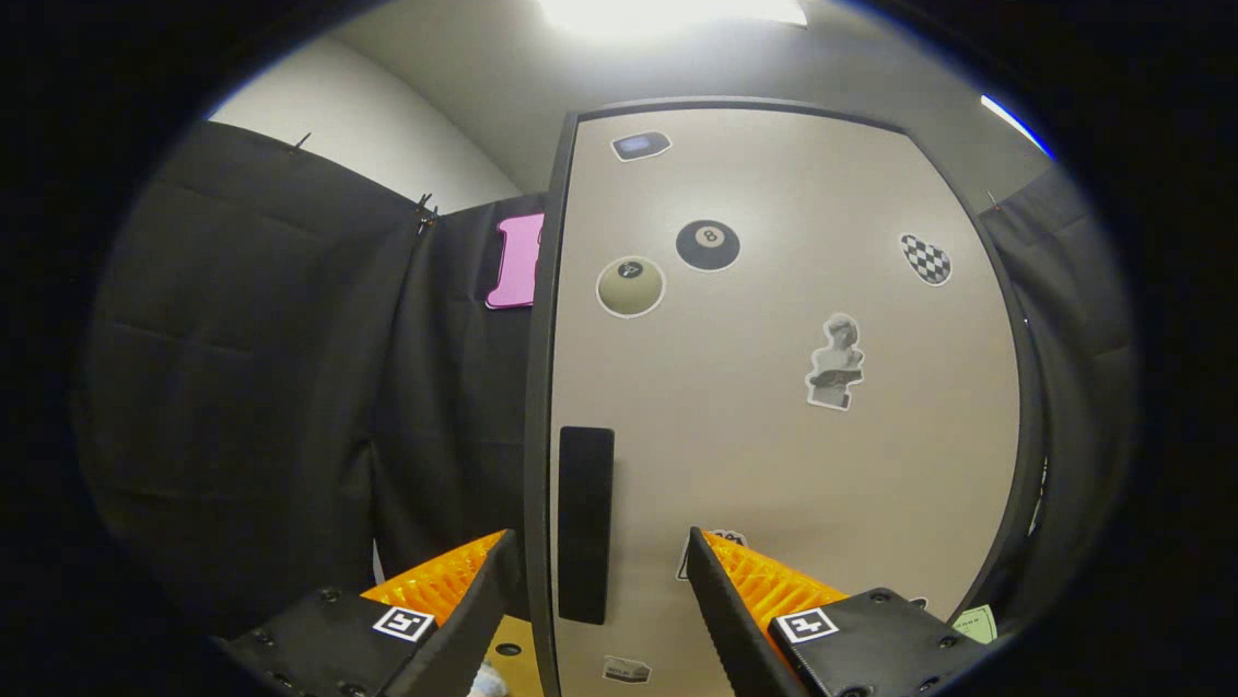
The estimated width of the cream ball is 1.8 in.
Ranking the small dark tag and the closed cabinet door by depth, the farther comes out as the small dark tag.
The vector from the small dark tag near x=641, y=147 to the closed cabinet door near x=779, y=446 has a length of 11.6 in.
